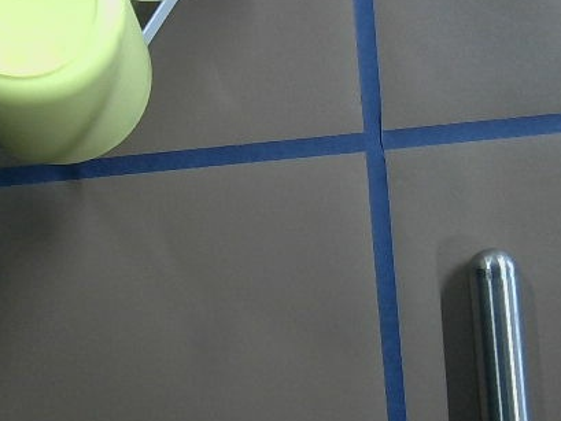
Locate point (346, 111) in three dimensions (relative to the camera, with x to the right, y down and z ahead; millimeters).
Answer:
(34, -50, 328)

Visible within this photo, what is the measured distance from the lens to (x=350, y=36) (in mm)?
327

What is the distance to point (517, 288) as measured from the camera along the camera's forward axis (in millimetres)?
317

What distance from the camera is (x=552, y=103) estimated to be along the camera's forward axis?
32.4 centimetres

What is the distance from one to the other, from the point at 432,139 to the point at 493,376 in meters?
0.123

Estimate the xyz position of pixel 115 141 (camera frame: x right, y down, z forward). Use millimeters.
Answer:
(-63, -26, 245)

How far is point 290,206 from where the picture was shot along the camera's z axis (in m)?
0.330

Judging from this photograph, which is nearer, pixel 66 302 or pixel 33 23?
pixel 33 23

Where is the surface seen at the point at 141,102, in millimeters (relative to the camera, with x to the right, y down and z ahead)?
(-53, -42, 247)

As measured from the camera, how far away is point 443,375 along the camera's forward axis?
32.9 cm

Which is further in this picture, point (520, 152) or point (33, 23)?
point (520, 152)

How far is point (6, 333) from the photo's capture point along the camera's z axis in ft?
1.103

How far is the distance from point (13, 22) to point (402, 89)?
7.97 inches

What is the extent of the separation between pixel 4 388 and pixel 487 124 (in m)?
0.288

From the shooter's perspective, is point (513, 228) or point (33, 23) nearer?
point (33, 23)

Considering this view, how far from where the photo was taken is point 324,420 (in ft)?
1.087

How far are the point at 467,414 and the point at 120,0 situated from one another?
0.861 feet

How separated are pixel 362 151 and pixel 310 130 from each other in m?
0.029

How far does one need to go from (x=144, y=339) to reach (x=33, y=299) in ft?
0.206

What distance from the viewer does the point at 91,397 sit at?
0.335 meters

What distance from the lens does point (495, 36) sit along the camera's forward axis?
32.5cm
